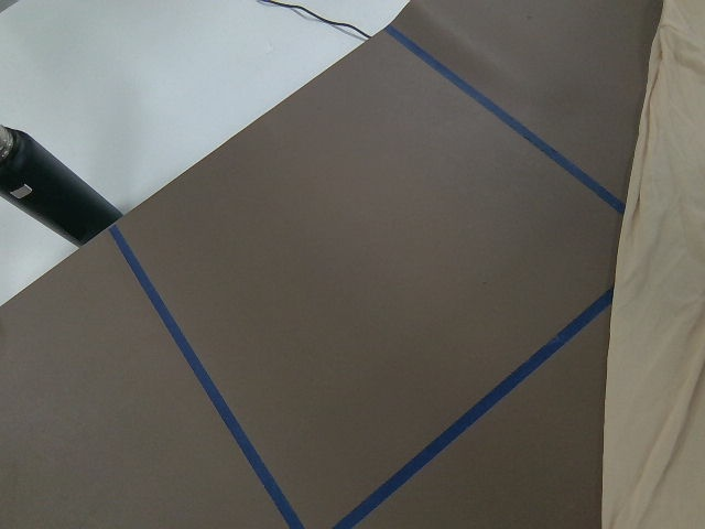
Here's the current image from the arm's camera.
Is pixel [454, 293] or is pixel [291, 111] the farther one from the camera? pixel [291, 111]
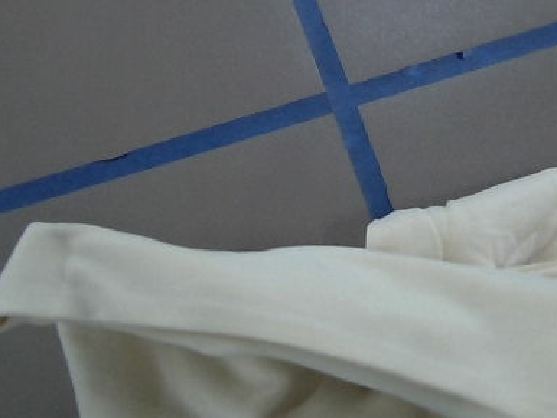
Is pixel [420, 291] or is pixel [476, 216] the farther one from the camera? pixel [476, 216]
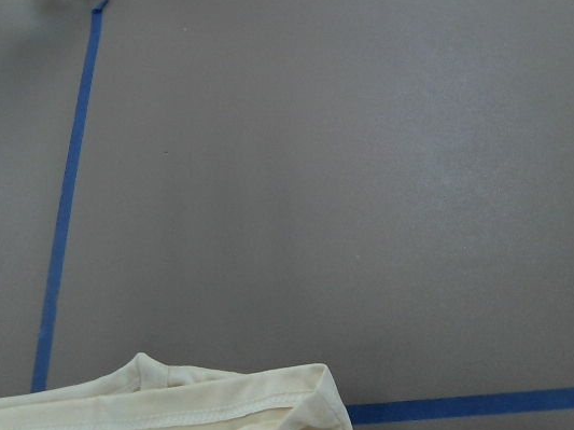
Is pixel [218, 358] or is pixel [126, 41] the farther one from the camera? pixel [126, 41]
